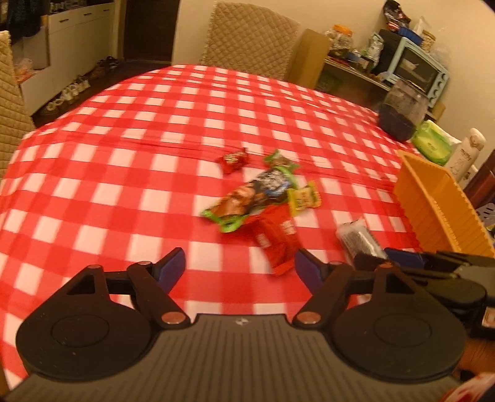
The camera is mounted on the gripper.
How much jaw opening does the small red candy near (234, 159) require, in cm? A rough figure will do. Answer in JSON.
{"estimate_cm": 2}
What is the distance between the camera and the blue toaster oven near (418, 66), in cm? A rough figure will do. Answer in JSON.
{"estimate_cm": 86}
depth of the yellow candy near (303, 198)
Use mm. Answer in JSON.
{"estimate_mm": 250}
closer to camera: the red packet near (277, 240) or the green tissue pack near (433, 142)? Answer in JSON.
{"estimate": "red packet"}
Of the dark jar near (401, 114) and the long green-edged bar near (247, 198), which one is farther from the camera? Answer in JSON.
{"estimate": "dark jar"}
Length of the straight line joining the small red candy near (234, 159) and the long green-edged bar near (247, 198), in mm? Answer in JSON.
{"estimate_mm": 66}
